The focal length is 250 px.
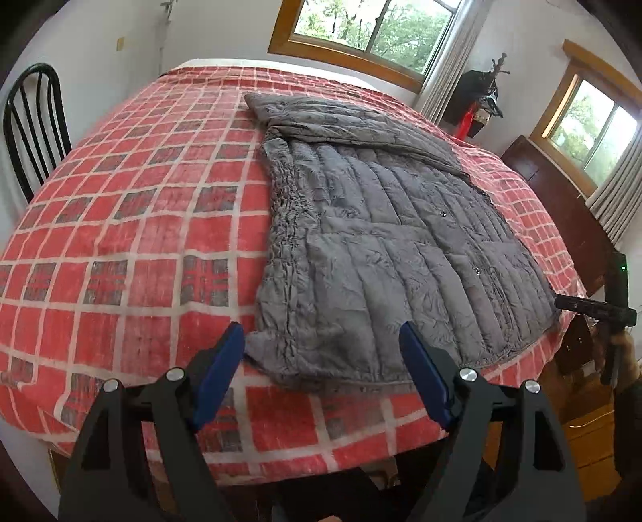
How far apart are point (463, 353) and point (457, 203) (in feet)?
0.81

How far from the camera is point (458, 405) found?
60 mm

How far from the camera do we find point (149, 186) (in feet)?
0.70

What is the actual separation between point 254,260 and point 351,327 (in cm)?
9.5

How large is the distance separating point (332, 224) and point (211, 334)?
0.13 m

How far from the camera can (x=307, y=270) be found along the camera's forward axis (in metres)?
0.17

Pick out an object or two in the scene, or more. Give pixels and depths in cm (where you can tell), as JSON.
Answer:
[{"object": "wide bed", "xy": [120, 249], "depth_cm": 16.2}, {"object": "grey quilted coat", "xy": [384, 240], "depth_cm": 21.7}, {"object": "black spindle-back chair", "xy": [31, 120]}]

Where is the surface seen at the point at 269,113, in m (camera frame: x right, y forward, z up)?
(-0.082, 0.324, 0.232)

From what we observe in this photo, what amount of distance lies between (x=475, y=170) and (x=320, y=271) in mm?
660

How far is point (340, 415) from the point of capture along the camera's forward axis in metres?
0.14

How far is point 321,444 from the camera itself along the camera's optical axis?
123 mm

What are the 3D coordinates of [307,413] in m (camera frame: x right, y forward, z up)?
(-0.010, 0.133, -0.093)

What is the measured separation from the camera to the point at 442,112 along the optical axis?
189.4 cm

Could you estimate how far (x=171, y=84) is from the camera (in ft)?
1.51

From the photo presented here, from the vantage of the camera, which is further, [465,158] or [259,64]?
[259,64]

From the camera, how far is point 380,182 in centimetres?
28.9

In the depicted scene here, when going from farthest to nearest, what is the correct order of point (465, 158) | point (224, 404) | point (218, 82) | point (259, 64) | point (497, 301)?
point (259, 64) > point (465, 158) > point (218, 82) > point (497, 301) > point (224, 404)

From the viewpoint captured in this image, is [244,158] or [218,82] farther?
[218,82]
